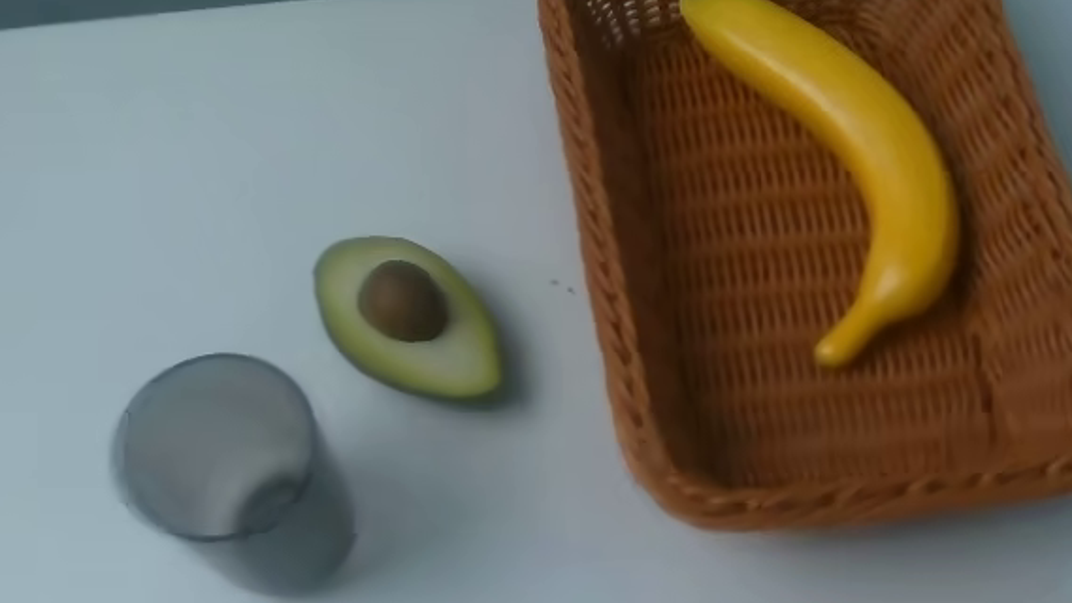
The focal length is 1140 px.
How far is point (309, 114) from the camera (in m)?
0.57
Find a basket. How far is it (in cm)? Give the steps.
Position in the image: (618, 334)
Opposite edges: (583, 254), (1061, 167)
Apparent span = sqrt((1061 - 583)**2 + (254 - 167)**2) = 486 px
Physical span ~ 19.4 cm
Depth = focal length * physical span / apparent span = 1140 * 19.4 / 486 = 45.5 cm
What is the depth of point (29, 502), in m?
0.49
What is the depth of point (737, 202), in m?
0.53
